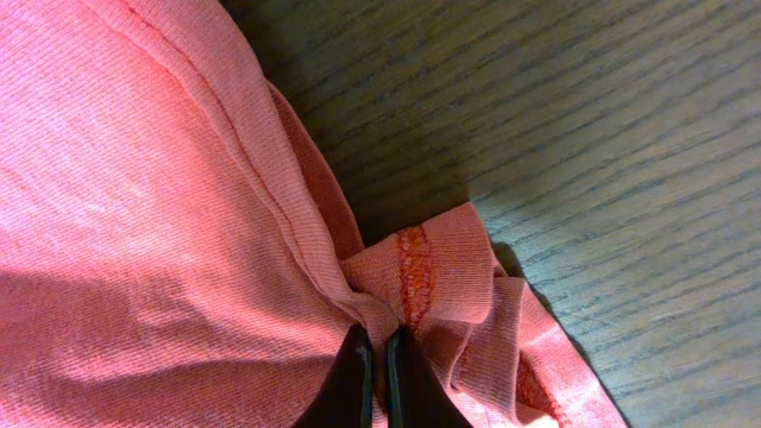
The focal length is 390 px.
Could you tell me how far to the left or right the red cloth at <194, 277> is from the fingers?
46 mm to the left to line up with the red cloth at <194, 277>.
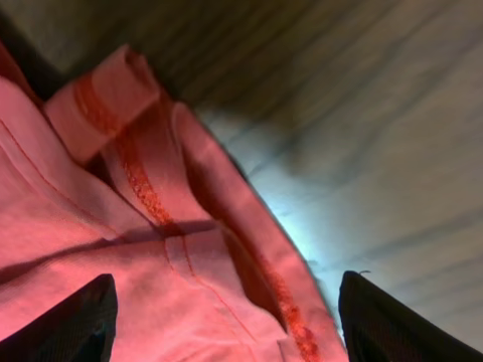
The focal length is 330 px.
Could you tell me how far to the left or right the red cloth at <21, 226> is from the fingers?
67 mm to the left to line up with the red cloth at <21, 226>.
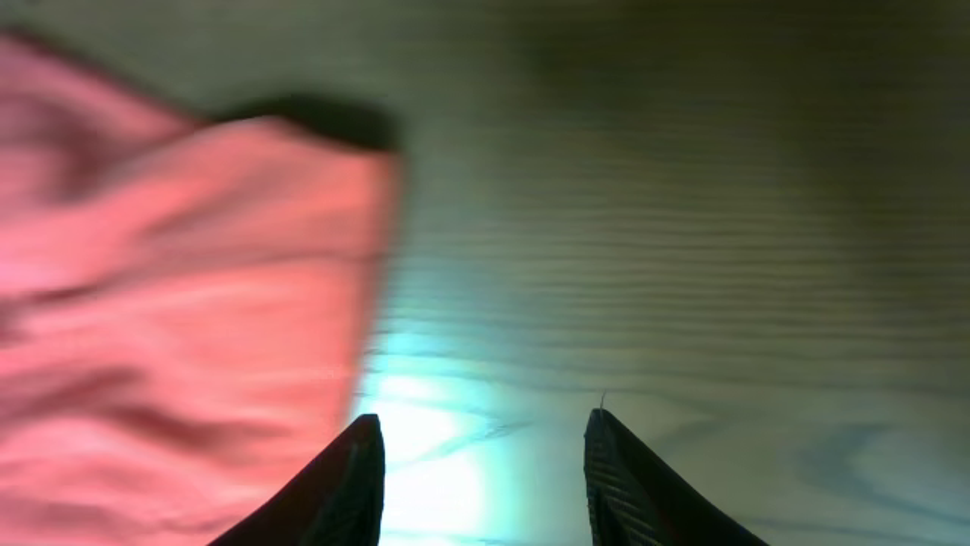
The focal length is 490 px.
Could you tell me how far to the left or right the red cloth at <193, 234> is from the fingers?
114 mm to the left to line up with the red cloth at <193, 234>.
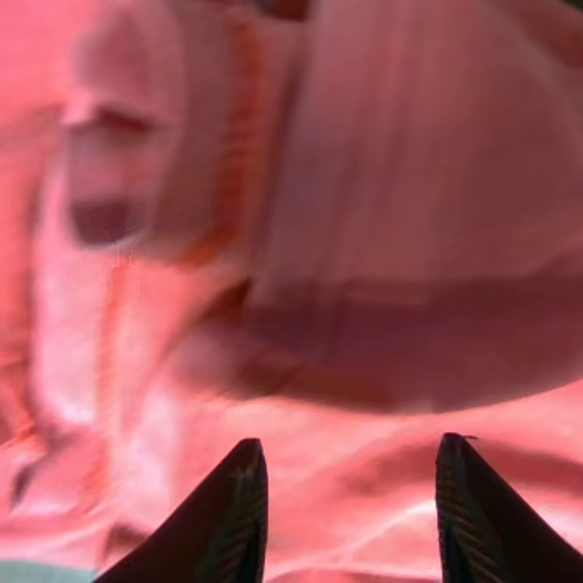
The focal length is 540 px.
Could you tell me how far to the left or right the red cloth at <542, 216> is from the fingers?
42 mm to the right to line up with the red cloth at <542, 216>.
